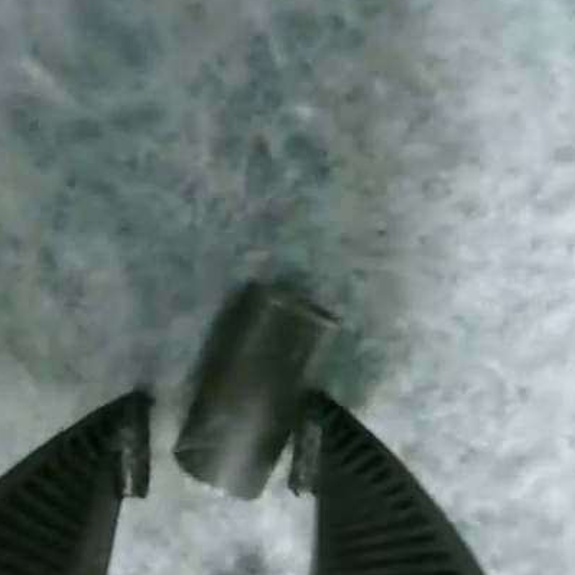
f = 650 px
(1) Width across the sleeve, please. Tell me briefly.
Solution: Looks like 2.0 cm.
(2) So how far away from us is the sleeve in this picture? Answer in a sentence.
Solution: I'd say 11.5 cm.
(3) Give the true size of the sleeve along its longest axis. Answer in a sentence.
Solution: It measures roughly 3.9 cm.
